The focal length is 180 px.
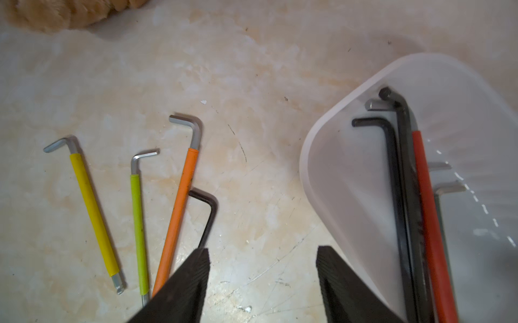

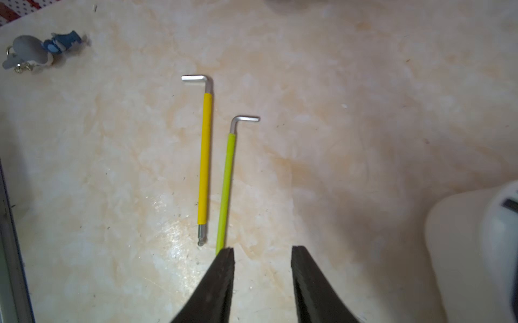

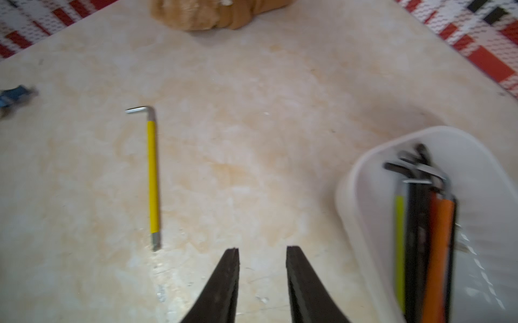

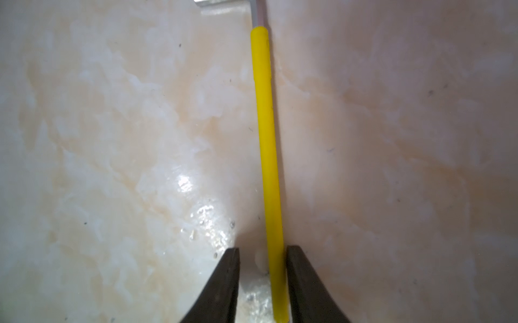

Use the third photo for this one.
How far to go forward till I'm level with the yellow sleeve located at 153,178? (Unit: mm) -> 139 mm.
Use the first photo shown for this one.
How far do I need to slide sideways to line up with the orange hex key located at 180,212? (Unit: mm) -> Left 89 mm.
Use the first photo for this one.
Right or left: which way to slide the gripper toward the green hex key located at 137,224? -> Left.
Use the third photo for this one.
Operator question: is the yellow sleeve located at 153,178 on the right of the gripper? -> No.
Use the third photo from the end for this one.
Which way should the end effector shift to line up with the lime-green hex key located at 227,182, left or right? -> Left.
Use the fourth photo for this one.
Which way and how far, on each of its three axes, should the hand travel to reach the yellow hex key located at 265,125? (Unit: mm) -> Right 2 mm, up 62 mm, forward 25 mm.
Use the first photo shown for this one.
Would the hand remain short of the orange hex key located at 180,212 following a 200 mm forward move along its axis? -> No.
